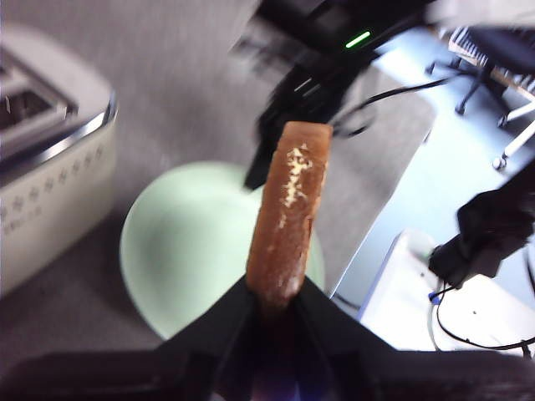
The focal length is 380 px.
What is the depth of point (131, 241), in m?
0.428
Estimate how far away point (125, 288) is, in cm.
42.5
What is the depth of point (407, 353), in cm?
5.7
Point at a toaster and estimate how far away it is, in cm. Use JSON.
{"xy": [58, 106], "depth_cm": 31.9}
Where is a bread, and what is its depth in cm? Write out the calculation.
Position in the image: (292, 190)
Opposite edges: (267, 313), (305, 123)
Apparent size = sqrt((305 - 267)**2 + (313 - 123)**2) = 194 px
Actual size ~ 5.9 cm
Distance from the camera = focal length * actual size / apparent size = 380 * 5.9 / 194 = 11.6 cm
